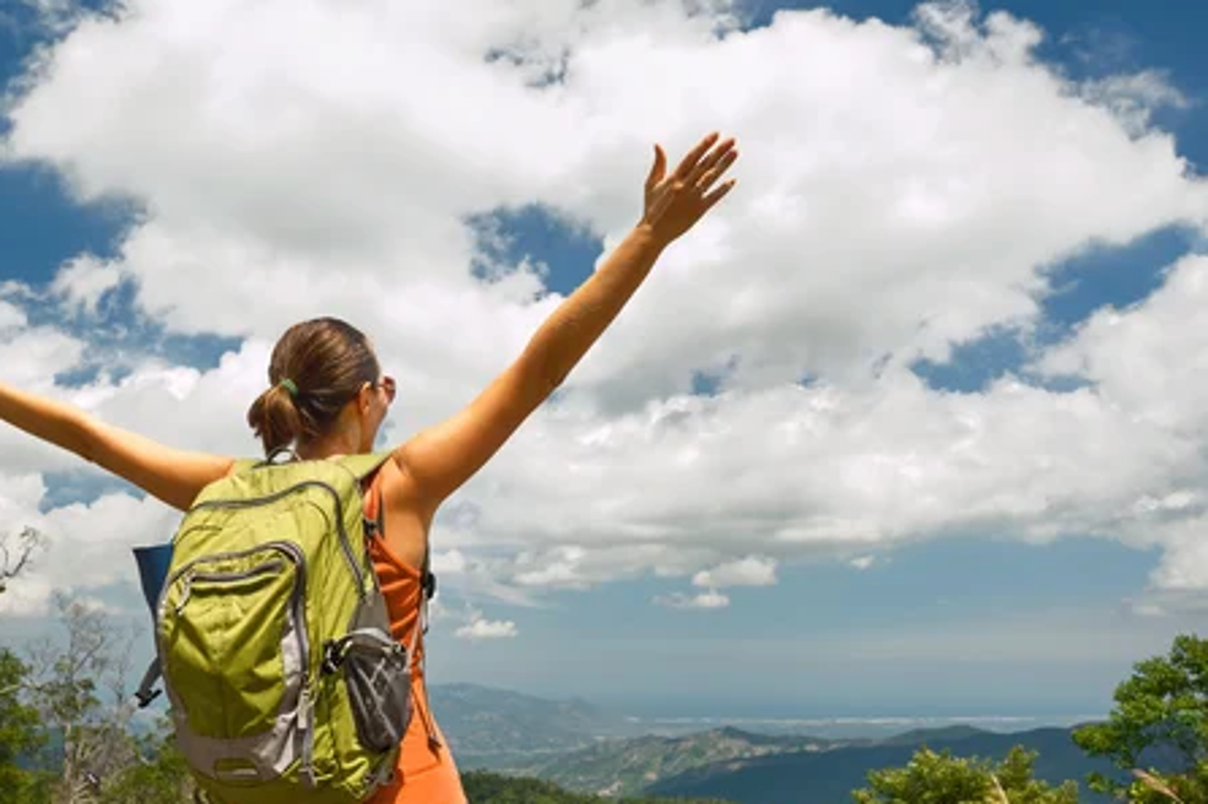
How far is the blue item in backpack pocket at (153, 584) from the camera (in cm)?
164.6
